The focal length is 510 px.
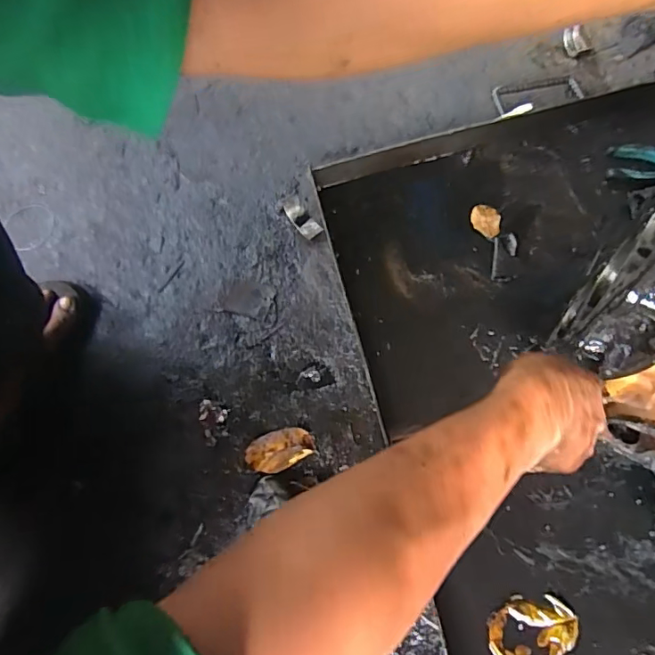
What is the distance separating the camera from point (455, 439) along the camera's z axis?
286 millimetres

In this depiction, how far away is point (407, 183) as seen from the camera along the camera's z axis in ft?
2.421

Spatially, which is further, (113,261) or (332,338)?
(113,261)

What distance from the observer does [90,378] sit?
675 mm

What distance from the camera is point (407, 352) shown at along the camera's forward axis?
644 mm

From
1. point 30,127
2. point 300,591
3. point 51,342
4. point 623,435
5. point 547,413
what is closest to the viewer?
point 300,591

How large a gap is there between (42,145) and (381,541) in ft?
2.751

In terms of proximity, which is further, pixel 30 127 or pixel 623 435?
pixel 30 127

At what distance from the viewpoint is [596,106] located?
0.714 m

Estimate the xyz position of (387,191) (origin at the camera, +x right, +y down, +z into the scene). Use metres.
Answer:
(0.087, -0.200, 0.736)

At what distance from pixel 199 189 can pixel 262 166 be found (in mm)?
103

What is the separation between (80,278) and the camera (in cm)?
72.8

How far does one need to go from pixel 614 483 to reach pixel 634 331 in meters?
0.517

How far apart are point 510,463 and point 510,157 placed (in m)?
0.572

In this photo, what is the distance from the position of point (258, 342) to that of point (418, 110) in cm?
43.0

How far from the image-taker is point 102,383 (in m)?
0.673

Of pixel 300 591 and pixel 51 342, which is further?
pixel 51 342

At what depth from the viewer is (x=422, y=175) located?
0.740m

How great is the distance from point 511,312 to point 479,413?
1.250 feet

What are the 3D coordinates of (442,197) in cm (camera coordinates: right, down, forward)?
(16.4, -18.7, 72.3)

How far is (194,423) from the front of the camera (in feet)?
2.090

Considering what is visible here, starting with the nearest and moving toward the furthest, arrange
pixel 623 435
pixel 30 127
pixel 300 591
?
pixel 300 591, pixel 623 435, pixel 30 127

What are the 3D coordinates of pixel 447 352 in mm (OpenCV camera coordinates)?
(150, 30, 641)
